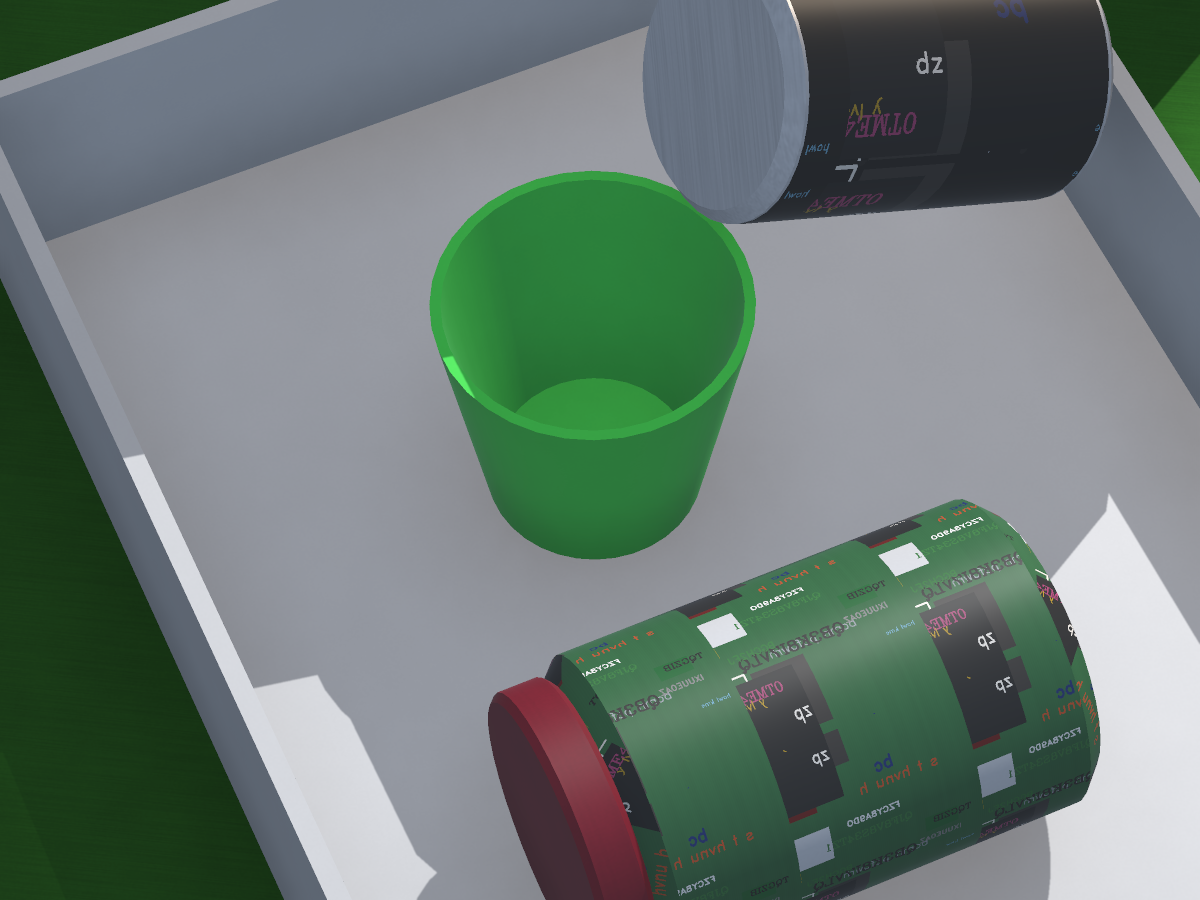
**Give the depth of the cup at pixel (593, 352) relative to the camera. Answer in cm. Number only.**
125.1

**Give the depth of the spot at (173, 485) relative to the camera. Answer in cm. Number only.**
124.5

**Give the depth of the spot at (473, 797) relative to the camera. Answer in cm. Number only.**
119.1

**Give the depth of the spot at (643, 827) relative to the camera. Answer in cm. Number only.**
110.1

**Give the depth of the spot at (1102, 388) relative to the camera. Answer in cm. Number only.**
126.0

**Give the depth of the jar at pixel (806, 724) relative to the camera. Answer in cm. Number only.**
110.8

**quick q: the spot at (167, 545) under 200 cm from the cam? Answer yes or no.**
yes

